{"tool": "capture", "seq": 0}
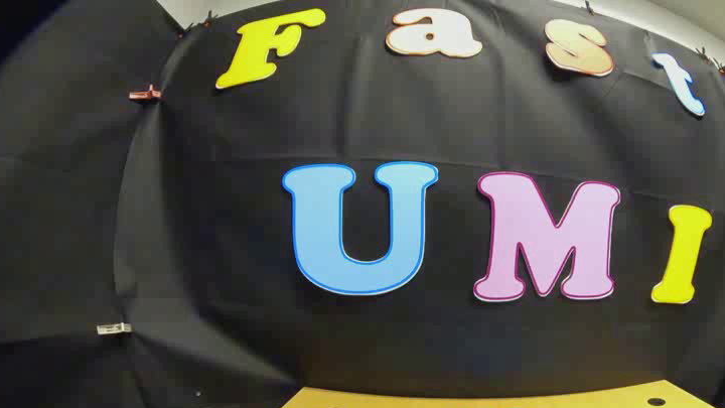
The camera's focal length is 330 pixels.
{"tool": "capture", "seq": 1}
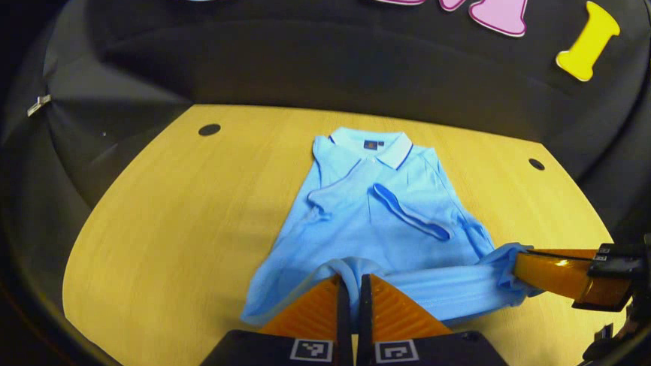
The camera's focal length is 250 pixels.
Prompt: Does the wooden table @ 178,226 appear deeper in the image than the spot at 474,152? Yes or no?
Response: no

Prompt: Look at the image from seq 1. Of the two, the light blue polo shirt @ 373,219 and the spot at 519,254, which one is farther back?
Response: light blue polo shirt @ 373,219

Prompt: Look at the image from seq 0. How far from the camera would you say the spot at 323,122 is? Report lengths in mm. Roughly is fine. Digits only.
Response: 733

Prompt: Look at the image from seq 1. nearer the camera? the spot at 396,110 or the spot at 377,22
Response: spot at 377,22

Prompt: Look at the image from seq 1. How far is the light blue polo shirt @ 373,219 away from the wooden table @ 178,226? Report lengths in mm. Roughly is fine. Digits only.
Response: 285

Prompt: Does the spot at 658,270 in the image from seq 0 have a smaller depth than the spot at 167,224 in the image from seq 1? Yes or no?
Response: no

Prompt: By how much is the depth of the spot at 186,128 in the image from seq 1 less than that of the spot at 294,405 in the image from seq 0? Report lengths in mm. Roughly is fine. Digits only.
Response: 114

